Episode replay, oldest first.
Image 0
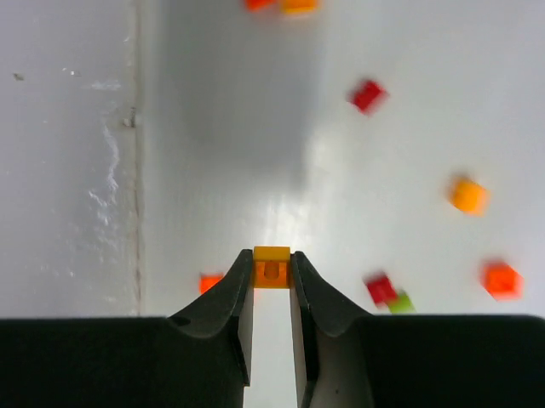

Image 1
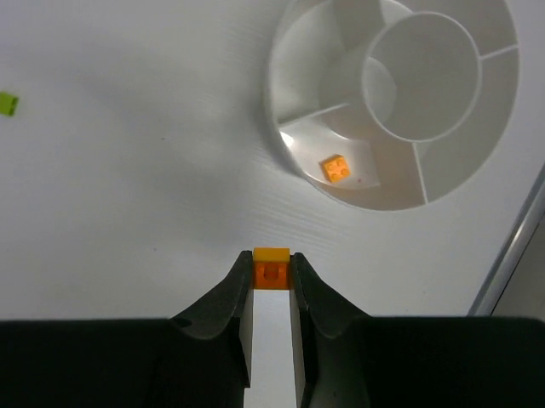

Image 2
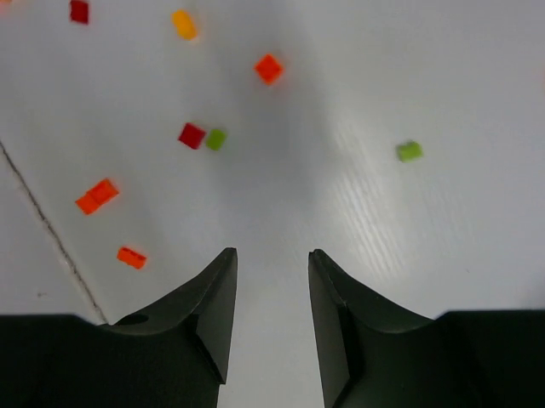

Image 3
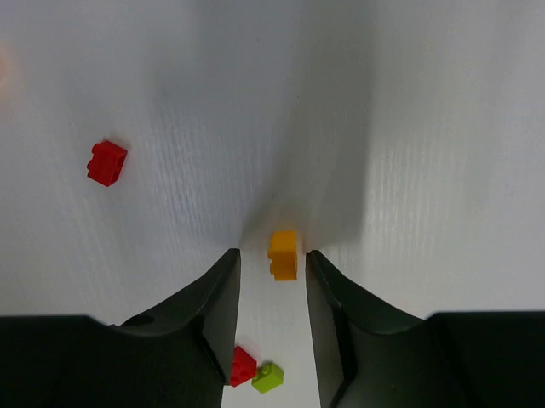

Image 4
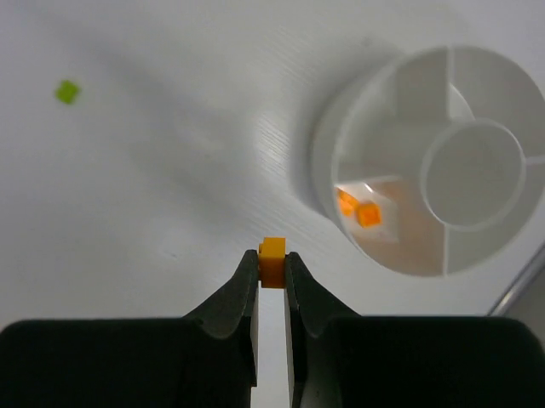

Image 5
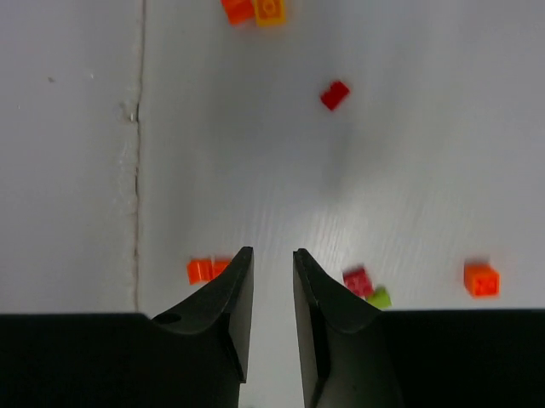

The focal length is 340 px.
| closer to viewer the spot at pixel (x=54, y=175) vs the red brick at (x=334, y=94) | the red brick at (x=334, y=94) |
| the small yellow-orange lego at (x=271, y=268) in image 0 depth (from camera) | 134 mm |
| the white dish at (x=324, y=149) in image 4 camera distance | 238 mm |
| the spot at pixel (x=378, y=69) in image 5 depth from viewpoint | 195 mm |
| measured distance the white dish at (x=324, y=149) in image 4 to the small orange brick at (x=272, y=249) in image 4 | 118 mm |
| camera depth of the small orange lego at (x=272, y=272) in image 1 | 134 mm |
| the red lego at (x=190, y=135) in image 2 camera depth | 268 mm |
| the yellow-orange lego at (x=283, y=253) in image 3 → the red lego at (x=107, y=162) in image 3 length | 82 mm |
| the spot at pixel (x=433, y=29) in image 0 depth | 169 mm |
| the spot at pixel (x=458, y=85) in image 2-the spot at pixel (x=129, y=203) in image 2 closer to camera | the spot at pixel (x=458, y=85) in image 2 |
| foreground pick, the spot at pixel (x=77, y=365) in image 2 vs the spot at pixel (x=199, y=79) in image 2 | the spot at pixel (x=77, y=365) in image 2 |
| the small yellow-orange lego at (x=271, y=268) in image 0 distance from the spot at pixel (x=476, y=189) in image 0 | 137 mm |
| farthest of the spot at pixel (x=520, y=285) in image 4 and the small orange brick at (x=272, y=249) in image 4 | the spot at pixel (x=520, y=285) in image 4 |
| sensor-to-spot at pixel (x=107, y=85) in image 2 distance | 269 mm |
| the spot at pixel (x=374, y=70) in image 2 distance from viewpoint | 249 mm |
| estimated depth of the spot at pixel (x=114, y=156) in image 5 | 222 mm |
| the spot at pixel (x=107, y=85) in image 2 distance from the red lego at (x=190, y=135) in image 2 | 80 mm |
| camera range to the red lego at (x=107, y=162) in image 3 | 136 mm |
